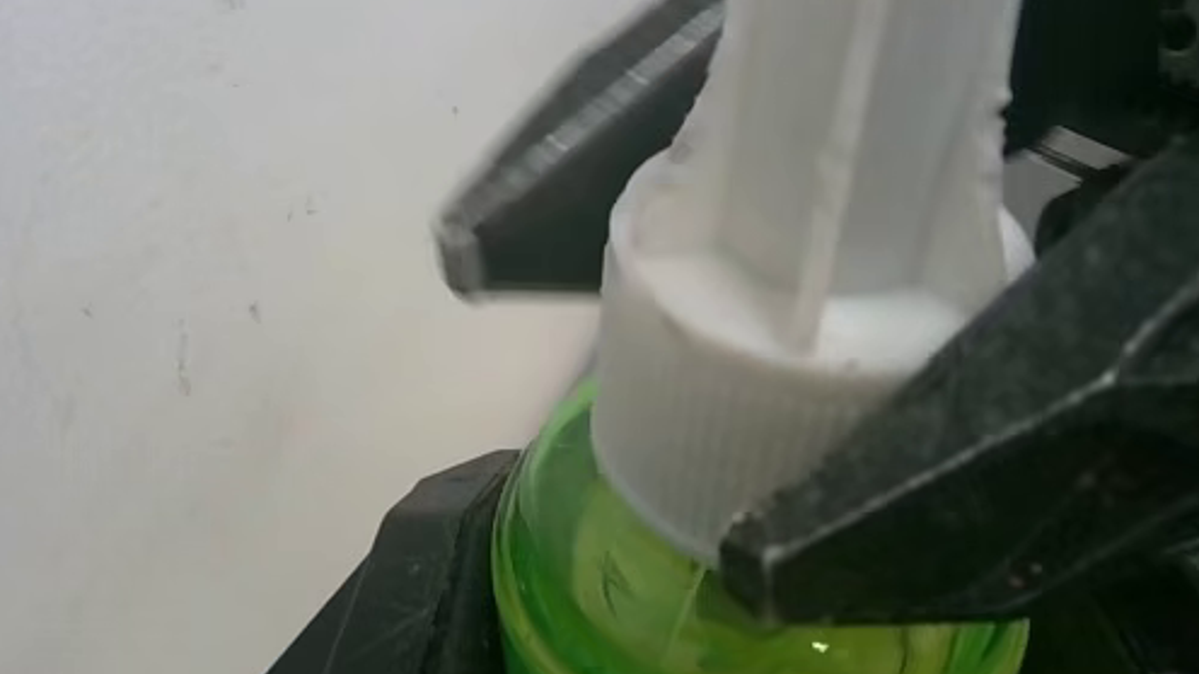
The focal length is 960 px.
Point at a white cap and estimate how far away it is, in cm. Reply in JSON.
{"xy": [813, 237], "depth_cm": 5.5}
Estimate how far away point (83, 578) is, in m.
0.298
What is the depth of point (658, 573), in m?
0.067
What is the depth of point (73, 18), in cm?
26.4
